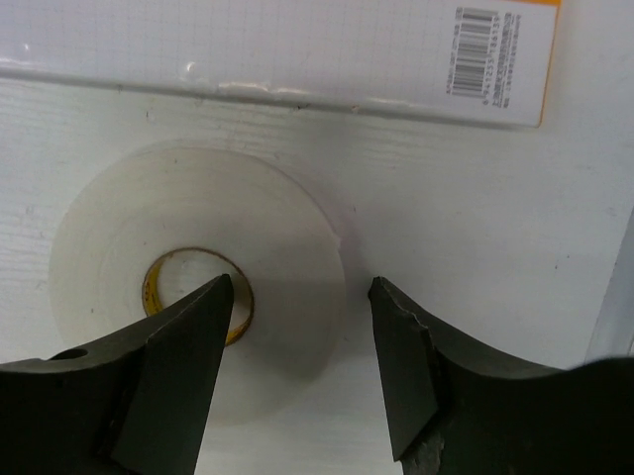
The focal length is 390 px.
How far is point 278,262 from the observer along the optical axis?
0.470ft

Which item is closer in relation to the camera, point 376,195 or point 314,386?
point 376,195

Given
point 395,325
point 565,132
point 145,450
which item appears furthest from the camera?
point 565,132

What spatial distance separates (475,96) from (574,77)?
0.04m

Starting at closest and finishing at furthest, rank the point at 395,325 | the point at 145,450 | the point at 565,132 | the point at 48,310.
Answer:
the point at 145,450, the point at 395,325, the point at 565,132, the point at 48,310

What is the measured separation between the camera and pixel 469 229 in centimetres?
14.3

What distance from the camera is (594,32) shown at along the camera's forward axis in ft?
0.41

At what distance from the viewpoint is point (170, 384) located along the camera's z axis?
8.8 cm

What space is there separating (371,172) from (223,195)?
5.4 cm

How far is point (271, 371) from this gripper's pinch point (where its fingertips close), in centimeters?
3.6

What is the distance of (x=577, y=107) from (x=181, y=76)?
131mm

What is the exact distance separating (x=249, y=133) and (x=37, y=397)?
10.5 cm

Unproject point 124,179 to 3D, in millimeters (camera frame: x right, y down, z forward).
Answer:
(-69, -23, 138)

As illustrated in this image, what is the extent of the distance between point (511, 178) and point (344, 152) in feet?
0.20

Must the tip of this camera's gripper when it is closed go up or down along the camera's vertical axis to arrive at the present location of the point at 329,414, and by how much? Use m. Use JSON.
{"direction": "down", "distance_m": 0.056}

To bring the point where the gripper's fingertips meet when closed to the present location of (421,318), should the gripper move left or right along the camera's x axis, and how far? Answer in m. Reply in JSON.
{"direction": "right", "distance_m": 0.033}

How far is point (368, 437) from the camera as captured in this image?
0.17 metres

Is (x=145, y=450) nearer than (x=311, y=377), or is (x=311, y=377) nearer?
(x=145, y=450)

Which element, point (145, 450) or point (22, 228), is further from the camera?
point (22, 228)

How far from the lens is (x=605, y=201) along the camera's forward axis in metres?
0.14

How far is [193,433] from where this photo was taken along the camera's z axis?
10.5 centimetres

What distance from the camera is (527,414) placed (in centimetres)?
4.6

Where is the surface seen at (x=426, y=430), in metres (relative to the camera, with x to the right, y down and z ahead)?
(0.021, 0.037, 0.075)

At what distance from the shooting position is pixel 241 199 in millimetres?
139

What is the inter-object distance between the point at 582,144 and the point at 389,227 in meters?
0.07

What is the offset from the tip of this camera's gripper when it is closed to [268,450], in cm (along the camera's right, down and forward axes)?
(-1.5, 7.5, 2.1)

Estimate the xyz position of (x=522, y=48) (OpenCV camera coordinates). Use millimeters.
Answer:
(64, -61, 119)
